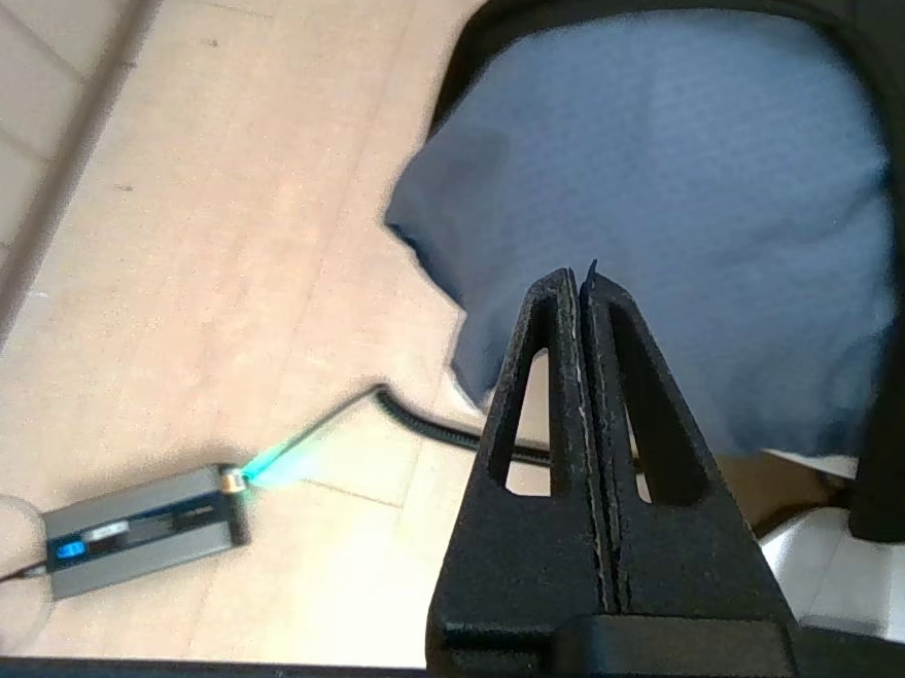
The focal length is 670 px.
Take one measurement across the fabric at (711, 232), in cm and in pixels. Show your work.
Physical span ≈ 30.3 cm
Edges: (396, 232), (891, 232)
Span in the image = 891 - 396 = 495 px
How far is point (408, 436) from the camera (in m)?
0.875
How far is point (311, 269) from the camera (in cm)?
94.3
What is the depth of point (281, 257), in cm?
95.0
